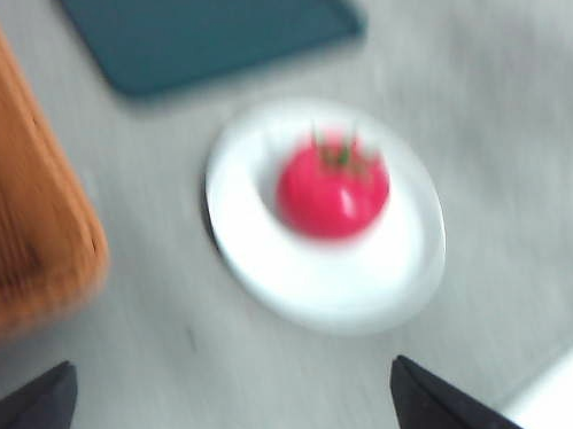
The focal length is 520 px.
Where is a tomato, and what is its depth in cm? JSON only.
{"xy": [332, 187], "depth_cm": 35.5}
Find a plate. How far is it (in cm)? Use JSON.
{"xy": [365, 288], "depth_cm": 38.3}
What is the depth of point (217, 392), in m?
0.329
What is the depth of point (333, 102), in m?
0.460
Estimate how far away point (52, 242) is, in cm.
31.1
